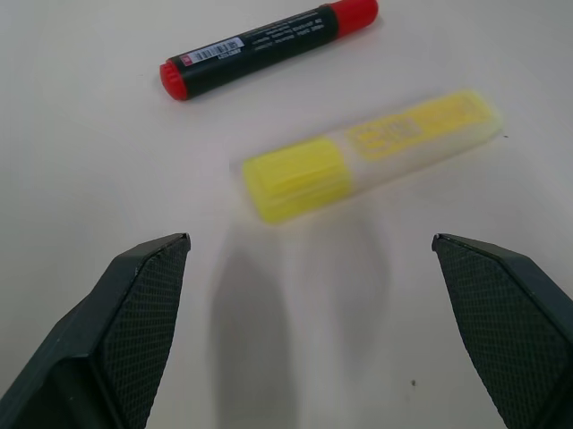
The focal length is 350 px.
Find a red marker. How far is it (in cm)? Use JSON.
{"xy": [268, 45], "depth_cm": 16.4}
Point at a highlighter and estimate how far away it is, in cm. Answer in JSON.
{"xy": [366, 152], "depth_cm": 13.7}
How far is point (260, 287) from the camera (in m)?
0.116
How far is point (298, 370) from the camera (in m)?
0.104
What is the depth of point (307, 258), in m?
0.121
